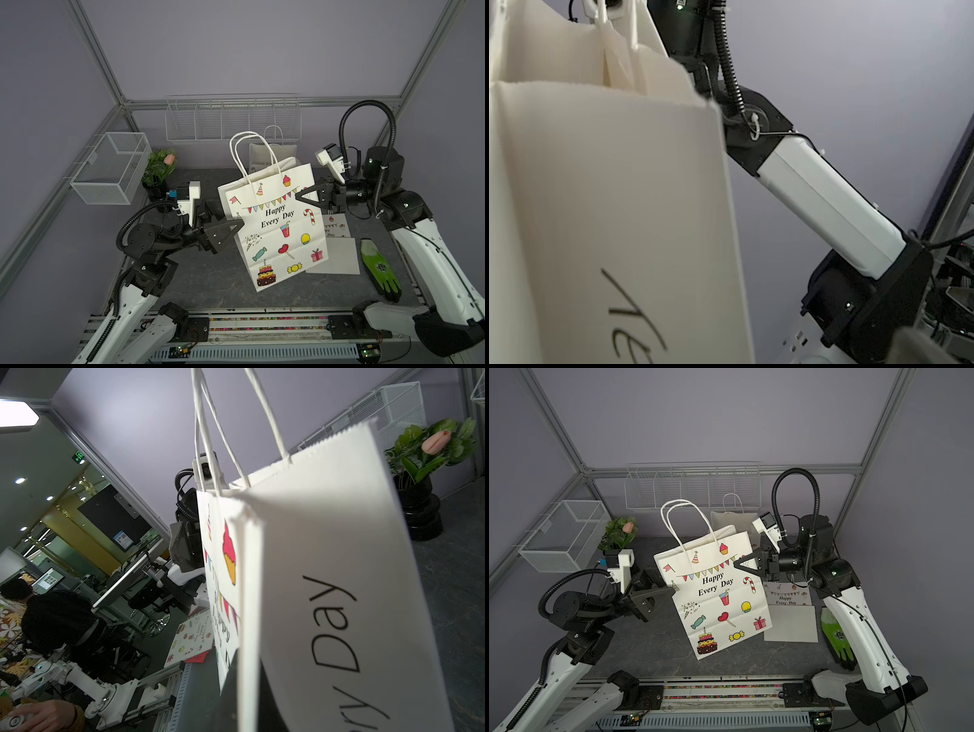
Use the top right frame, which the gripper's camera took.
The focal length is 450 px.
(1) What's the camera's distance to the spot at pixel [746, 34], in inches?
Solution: 29.4 in
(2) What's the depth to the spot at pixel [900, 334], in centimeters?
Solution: 10.4 cm
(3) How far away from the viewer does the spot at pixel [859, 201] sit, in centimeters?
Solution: 45.1 cm
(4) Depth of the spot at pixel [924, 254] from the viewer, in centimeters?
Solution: 47.3 cm
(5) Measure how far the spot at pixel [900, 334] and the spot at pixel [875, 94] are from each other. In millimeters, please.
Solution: 719 mm
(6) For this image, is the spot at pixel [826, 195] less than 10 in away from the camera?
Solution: no
